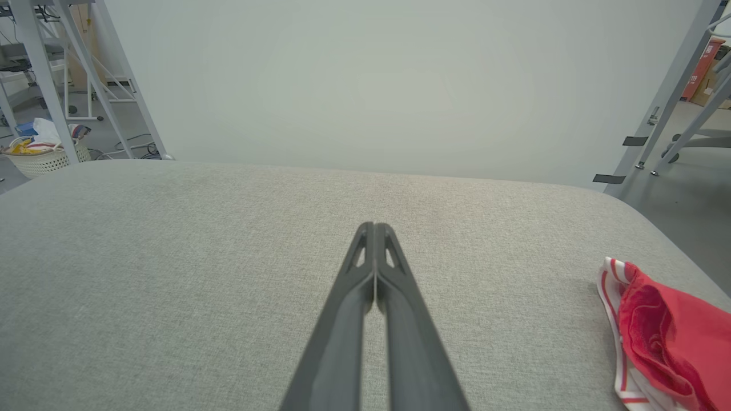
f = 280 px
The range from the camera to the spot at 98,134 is 1.751 metres.
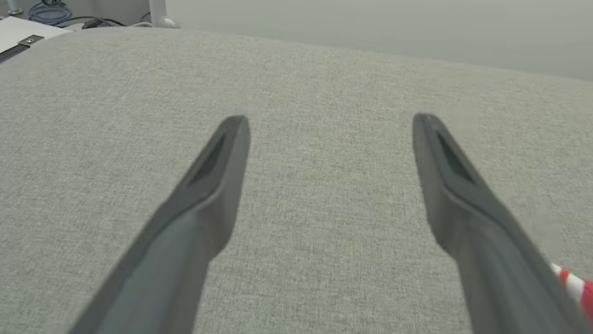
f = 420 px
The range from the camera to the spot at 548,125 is 0.350 metres.
